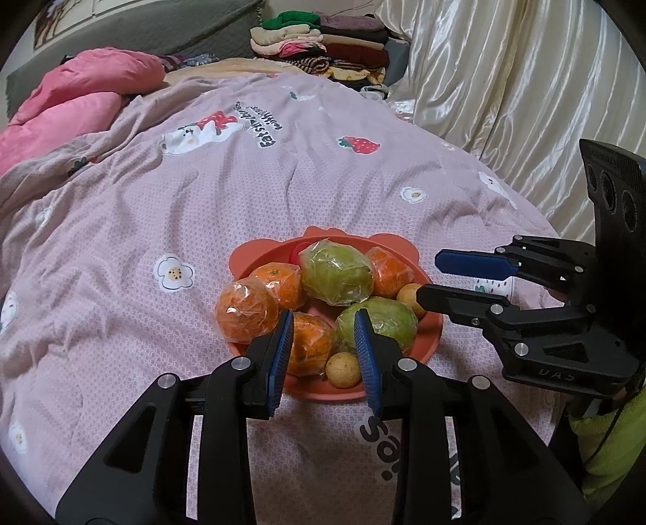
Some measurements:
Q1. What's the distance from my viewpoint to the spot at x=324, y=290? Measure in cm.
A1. 15.6 cm

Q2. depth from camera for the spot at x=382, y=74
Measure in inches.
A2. 54.1 in

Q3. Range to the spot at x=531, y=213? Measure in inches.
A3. 13.1 in

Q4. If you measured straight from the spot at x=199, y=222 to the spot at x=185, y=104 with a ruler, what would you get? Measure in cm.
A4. 44.6 cm

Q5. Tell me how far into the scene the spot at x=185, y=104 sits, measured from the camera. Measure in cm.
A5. 43.1 cm

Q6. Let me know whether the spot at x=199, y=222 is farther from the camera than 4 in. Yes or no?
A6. yes

